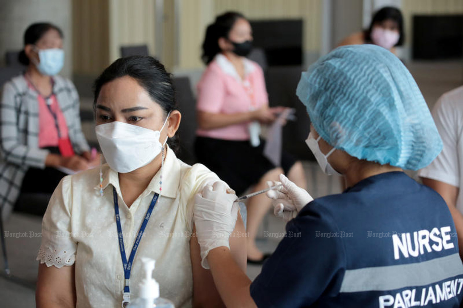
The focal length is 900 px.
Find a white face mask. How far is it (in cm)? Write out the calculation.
Pixel: (128, 145)
Edge pixels: (98, 143), (161, 147)
Size in the image = √((161 − 98)² + (147 − 143)²) = 63 px
Physical size ≈ 12.4 cm
Depth = focal length × physical size ÷ size in the image = 900 × 12.4 ÷ 63 = 177.1 cm
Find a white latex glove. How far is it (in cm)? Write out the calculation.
Pixel: (214, 218)
Edge pixels: (206, 268), (219, 181)
Size in the image = √((219 − 206)² + (268 − 181)²) = 88 px
Physical size ≈ 16.2 cm
Depth = focal length × physical size ÷ size in the image = 900 × 16.2 ÷ 88 = 165.7 cm
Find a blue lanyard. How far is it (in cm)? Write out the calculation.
Pixel: (135, 244)
Edge pixels: (123, 306), (154, 194)
Size in the image = √((154 − 123)² + (306 − 194)²) = 116 px
Physical size ≈ 22.3 cm
Depth = focal length × physical size ÷ size in the image = 900 × 22.3 ÷ 116 = 173.0 cm
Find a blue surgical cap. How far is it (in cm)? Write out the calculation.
Pixel: (370, 107)
Edge pixels: (311, 65), (435, 157)
Size in the image = √((435 − 311)² + (157 − 65)²) = 154 px
Physical size ≈ 25.0 cm
Depth = focal length × physical size ÷ size in the image = 900 × 25.0 ÷ 154 = 146.1 cm
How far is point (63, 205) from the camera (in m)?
1.760
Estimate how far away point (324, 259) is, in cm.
139.6
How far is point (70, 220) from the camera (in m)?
1.750
